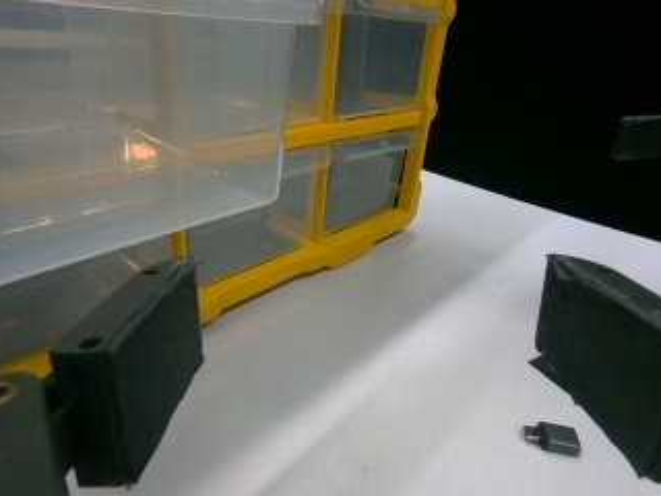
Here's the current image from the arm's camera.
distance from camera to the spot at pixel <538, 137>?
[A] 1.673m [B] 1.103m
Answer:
B
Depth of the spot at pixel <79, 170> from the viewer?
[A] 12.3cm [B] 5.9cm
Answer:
A
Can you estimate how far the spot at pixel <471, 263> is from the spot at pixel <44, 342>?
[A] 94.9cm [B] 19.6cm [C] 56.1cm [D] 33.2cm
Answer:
D
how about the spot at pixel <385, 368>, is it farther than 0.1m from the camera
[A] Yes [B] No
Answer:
A
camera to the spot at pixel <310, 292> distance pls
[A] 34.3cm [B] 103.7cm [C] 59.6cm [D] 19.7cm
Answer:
A
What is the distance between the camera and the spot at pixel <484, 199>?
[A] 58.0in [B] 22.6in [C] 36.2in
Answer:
B
